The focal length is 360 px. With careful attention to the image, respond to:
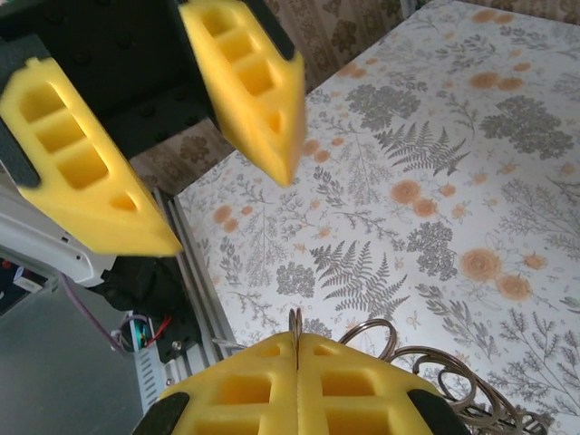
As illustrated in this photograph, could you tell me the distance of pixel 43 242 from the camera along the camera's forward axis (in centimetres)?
40.2

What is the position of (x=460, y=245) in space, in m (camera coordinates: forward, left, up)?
(0.434, -0.207, -0.034)

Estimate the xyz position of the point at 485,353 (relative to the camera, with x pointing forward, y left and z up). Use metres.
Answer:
(0.359, -0.198, -0.140)

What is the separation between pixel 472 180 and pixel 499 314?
0.604ft

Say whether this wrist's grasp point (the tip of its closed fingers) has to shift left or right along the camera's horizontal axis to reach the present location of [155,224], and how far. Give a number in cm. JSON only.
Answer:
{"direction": "left", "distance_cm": 3.7}

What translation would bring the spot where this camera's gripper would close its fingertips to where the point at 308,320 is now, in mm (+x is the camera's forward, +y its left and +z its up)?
(372, -20, -100)

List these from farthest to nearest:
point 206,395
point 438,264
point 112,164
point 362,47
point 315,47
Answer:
1. point 362,47
2. point 315,47
3. point 438,264
4. point 112,164
5. point 206,395

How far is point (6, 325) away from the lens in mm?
763

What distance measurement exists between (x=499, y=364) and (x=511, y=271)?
10.4 centimetres

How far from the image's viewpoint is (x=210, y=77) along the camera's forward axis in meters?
0.120

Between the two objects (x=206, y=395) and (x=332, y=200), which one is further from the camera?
(x=332, y=200)

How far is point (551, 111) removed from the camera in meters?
0.481

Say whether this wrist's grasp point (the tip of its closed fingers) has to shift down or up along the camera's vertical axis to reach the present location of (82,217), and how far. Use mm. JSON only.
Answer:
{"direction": "up", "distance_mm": 35}

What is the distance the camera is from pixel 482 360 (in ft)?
1.173

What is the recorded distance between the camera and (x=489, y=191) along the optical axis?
0.455 m

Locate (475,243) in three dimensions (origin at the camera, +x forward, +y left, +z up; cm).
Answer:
(42.7, -22.2, -3.2)

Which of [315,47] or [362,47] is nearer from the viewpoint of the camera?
[315,47]

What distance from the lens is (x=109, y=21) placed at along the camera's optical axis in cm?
11.9

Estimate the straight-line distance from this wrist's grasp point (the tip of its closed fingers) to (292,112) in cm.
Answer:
6.8

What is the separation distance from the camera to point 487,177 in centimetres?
46.9

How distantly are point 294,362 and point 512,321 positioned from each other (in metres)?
0.379

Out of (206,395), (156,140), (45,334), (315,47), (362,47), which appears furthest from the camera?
(362,47)

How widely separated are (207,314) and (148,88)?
17.88 inches

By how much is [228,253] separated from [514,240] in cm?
41.2

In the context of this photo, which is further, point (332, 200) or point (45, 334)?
point (45, 334)

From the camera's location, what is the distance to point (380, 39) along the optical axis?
758 millimetres

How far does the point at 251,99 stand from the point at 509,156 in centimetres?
47.9
